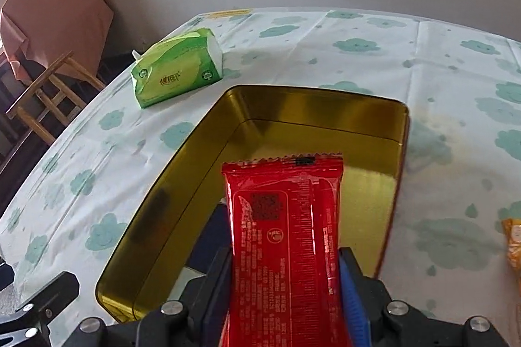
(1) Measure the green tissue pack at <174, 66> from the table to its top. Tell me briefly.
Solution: It stands 6.7 centimeters high.
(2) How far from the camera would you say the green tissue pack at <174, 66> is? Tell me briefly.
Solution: I'd estimate 35.5 centimeters.
